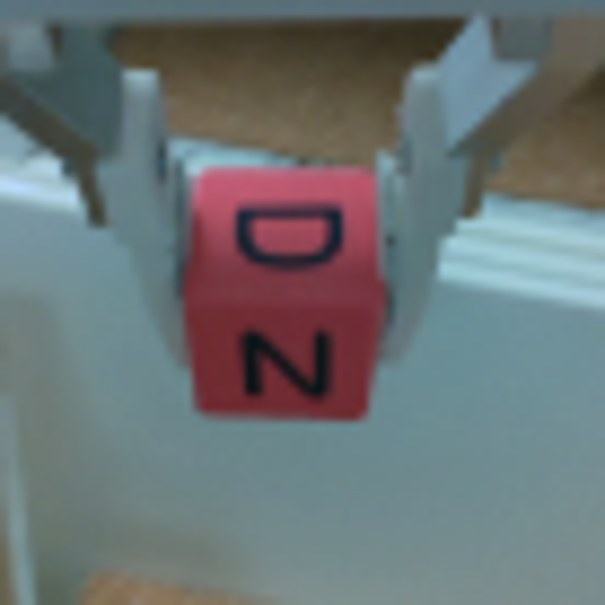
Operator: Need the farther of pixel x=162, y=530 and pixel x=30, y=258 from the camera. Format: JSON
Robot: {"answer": "pixel x=162, y=530"}
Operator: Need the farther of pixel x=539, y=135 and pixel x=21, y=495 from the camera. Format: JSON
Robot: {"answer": "pixel x=21, y=495"}
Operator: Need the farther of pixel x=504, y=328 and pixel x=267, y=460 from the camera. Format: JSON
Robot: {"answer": "pixel x=267, y=460"}
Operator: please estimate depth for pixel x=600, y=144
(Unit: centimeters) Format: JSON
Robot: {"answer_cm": 39}
